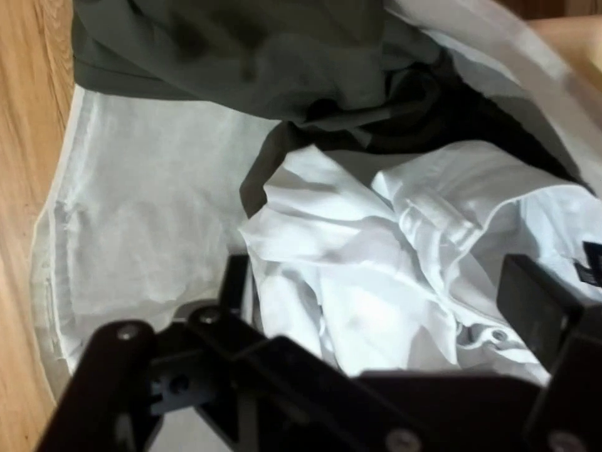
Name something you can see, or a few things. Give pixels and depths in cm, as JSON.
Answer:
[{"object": "bag", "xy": [138, 207], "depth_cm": 27.2}]

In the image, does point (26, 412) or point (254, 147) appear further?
point (26, 412)

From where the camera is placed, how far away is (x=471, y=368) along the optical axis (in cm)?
31.4

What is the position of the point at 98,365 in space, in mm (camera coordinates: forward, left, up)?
(95, 42, -29)

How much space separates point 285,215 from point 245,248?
0.07 meters

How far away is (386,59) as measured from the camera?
0.30 m

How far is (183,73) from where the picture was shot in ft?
0.74

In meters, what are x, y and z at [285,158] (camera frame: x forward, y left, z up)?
(0.327, 0.011, 0.048)

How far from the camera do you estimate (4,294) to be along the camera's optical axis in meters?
1.19

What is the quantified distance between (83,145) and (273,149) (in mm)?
158

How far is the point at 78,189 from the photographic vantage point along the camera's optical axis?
0.23m

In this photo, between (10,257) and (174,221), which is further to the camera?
(10,257)

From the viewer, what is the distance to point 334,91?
307 millimetres

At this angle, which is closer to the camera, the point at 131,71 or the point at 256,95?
the point at 131,71

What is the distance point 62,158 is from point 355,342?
0.23m

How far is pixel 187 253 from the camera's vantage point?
319mm

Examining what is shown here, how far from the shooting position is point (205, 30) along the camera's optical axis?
0.694 feet

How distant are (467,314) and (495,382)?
0.586 ft
